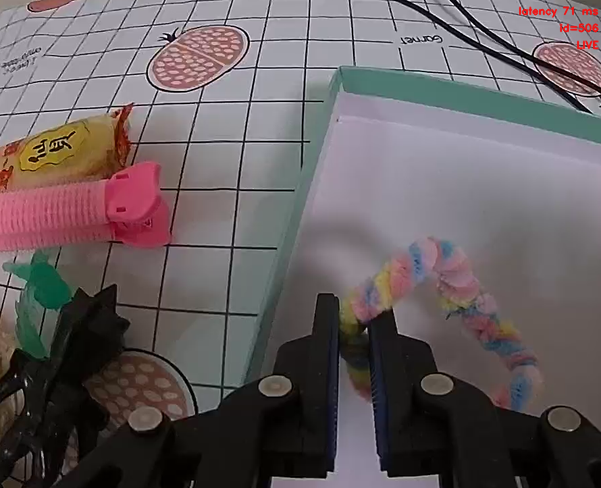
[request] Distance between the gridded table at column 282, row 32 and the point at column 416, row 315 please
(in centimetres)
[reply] 20.2 cm
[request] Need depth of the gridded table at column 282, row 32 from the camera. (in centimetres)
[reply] 25.2 cm
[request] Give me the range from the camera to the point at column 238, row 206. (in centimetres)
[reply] 19.0 cm
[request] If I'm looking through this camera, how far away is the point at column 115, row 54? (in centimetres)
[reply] 25.2 cm
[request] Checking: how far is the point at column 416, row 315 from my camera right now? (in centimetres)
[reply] 15.9 cm
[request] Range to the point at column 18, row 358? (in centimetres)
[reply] 12.8 cm
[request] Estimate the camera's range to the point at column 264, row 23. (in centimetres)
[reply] 26.0 cm
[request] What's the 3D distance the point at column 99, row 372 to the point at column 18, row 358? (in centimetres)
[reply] 3.6 cm
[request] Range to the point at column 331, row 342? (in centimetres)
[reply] 9.6 cm
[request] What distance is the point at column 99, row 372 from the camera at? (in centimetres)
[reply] 15.4 cm
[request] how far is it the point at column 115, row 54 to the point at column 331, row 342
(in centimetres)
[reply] 26.0 cm
